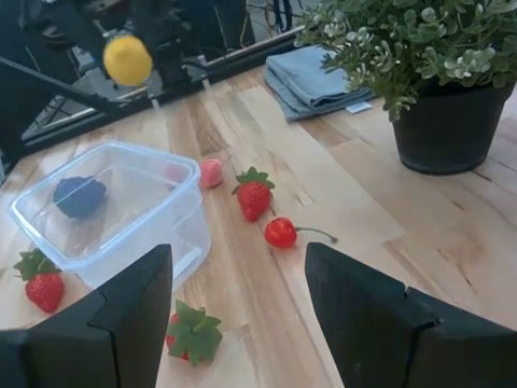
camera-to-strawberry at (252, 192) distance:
12.4 in
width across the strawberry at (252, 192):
1.4 in
